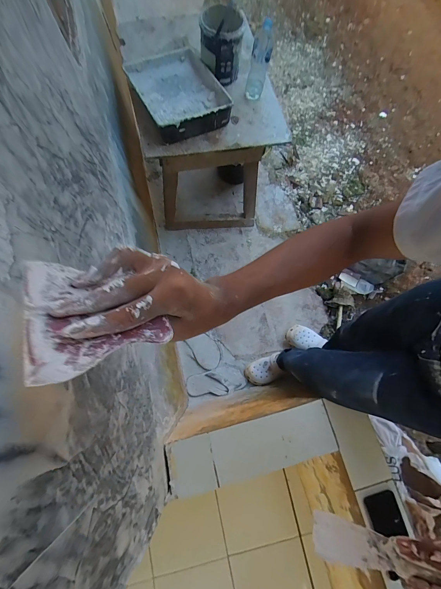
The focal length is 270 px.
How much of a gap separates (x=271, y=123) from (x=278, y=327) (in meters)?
0.90

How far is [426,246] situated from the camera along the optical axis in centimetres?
27.8

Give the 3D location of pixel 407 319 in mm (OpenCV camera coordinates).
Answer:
(402, 54, 574)

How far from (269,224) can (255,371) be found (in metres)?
0.79

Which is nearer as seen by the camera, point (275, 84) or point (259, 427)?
point (259, 427)

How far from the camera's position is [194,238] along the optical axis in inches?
56.82

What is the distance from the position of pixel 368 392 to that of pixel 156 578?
3.799 feet

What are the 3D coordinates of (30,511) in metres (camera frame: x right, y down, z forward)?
(-0.160, 0.182, 0.223)

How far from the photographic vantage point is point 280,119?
1.07 m

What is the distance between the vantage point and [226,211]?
5.018 ft

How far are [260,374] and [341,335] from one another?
1.500 feet

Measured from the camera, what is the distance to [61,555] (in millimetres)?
246

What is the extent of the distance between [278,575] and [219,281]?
137.0cm

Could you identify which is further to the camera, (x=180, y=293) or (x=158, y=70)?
(x=158, y=70)

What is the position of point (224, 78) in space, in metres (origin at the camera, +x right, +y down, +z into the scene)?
(0.017, -0.844, 1.065)

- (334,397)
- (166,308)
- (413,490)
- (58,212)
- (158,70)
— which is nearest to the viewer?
(166,308)

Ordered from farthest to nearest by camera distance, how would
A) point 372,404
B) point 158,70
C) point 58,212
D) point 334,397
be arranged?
point 158,70, point 334,397, point 372,404, point 58,212

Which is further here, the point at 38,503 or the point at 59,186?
the point at 59,186

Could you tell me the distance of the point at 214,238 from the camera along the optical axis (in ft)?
4.78

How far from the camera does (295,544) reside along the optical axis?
3.511ft

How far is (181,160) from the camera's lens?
1.01 metres

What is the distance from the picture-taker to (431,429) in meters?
0.51

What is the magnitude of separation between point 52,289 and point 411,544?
0.45m
